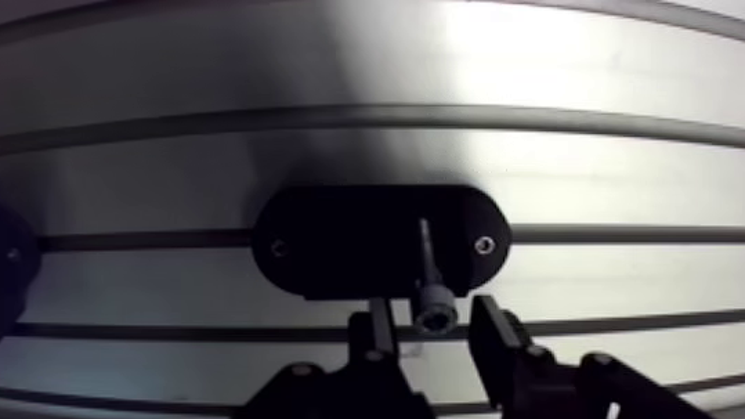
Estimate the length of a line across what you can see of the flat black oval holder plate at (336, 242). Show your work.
Physical span ≈ 10.4 cm
Edge pixels: (250, 242), (510, 242)
Apparent span = 510 − 250 = 260 px
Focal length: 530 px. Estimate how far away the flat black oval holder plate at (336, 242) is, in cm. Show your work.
Depth = focal length × physical span ÷ apparent span = 530 × 10.4 ÷ 260 = 21.2 cm
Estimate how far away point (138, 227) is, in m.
0.218
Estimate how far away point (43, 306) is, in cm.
24.0
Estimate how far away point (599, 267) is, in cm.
22.3
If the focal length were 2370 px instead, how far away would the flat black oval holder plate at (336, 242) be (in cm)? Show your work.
Depth = focal length × physical span ÷ apparent span = 2370 × 10.4 ÷ 260 = 94.8 cm
